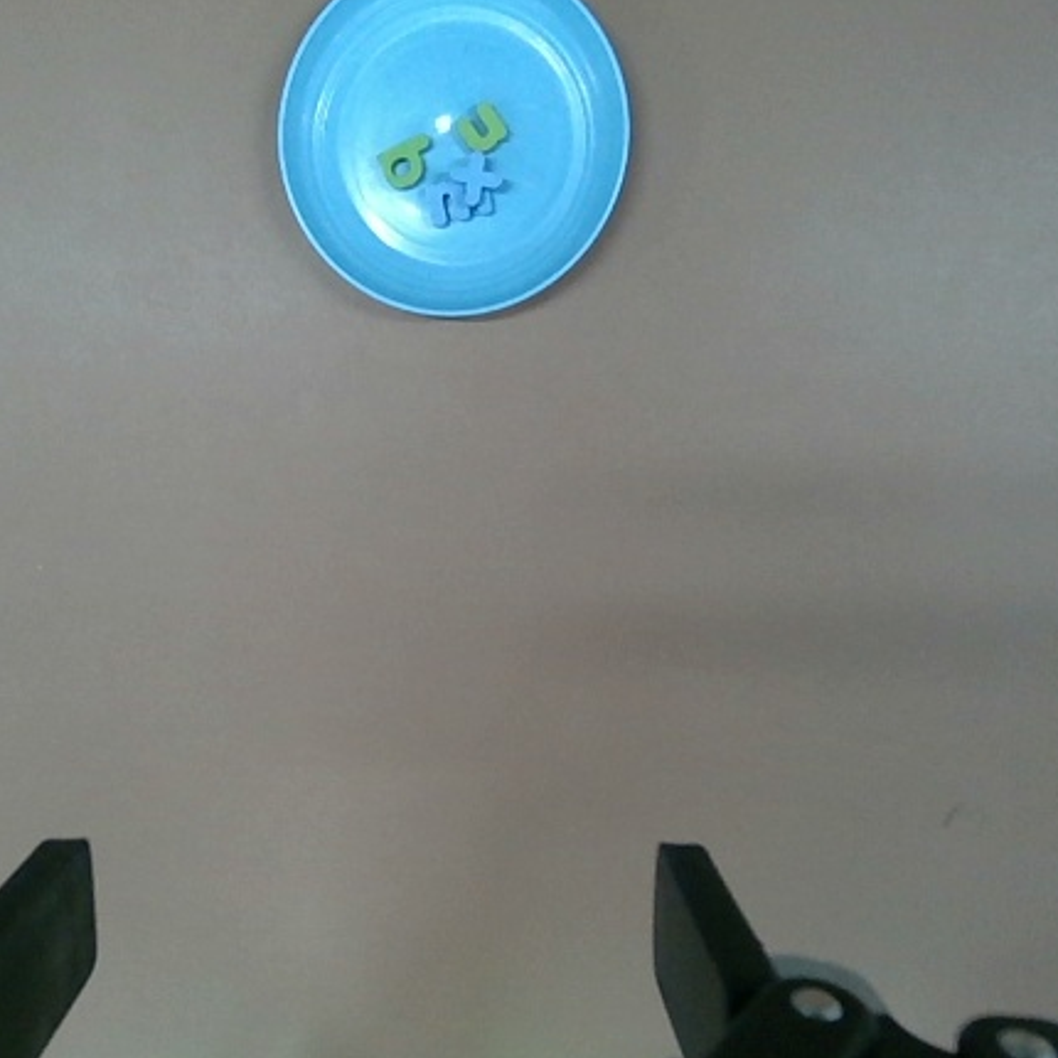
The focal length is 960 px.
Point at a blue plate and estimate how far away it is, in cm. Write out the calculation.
Location: (456, 94)
Edges: (279, 132), (628, 132)
Span in pixels = 628 − 279 = 349 px
Real span ≈ 19.9 cm
Distance from the camera = focal length × real span ÷ span in pixels = 960 × 19.9 ÷ 349 = 54.7 cm
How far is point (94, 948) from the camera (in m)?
0.153
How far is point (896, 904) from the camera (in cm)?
63.1
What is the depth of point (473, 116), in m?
0.552
